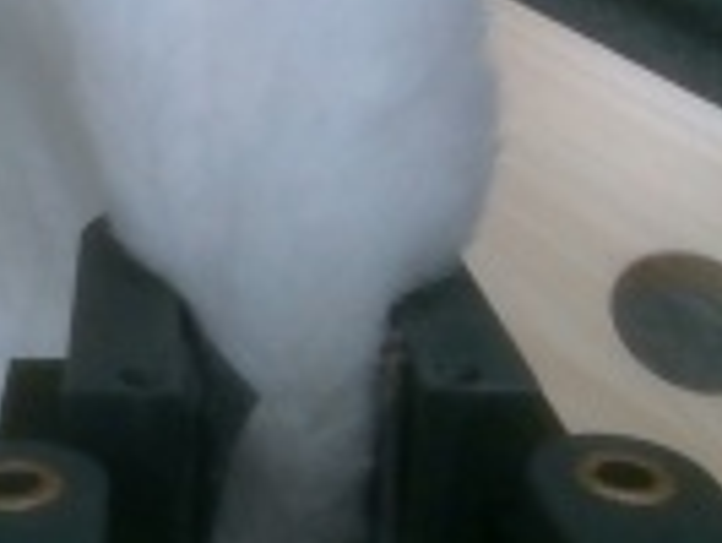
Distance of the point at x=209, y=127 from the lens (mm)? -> I'd say 84 millimeters.
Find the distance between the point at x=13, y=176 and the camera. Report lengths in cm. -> Depth: 12.7 centimeters.
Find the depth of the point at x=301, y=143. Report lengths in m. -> Roughly 0.083 meters from the viewpoint.
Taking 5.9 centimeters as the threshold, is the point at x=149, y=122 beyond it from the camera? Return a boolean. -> true
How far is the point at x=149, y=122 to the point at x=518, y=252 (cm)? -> 30.0 centimeters
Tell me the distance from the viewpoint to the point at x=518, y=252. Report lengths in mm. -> Roughly 379 millimeters.
